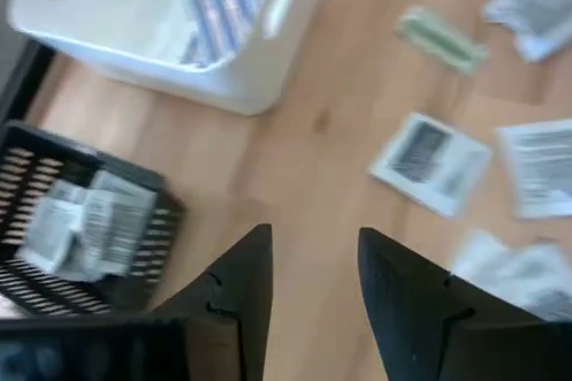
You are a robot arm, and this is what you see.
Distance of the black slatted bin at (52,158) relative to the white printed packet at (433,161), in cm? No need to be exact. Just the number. 29
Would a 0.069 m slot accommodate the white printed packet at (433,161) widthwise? Yes.
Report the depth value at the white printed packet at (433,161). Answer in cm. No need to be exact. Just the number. 23
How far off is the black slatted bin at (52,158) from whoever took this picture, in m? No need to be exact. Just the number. 0.30
